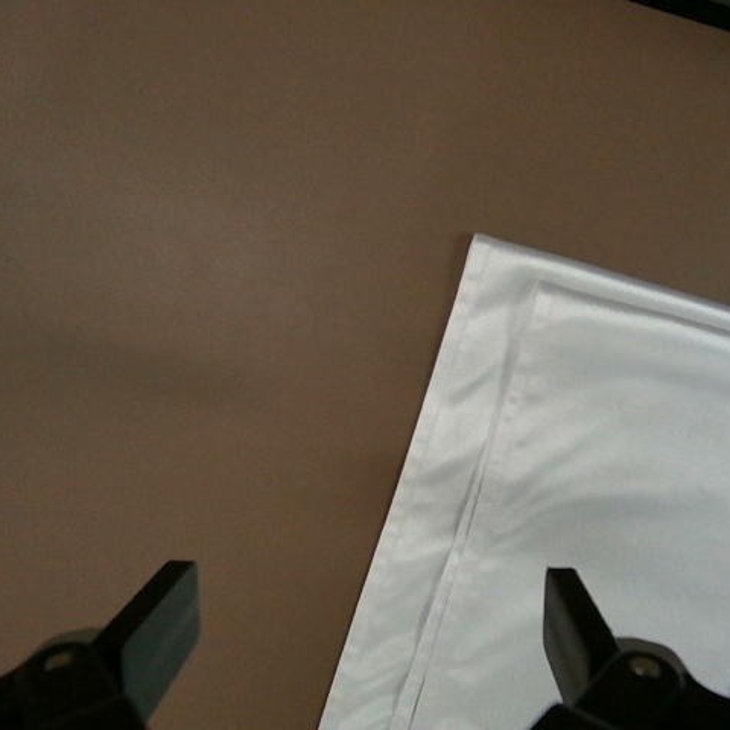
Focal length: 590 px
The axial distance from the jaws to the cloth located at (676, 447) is 20 centimetres.
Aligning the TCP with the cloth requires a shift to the right.
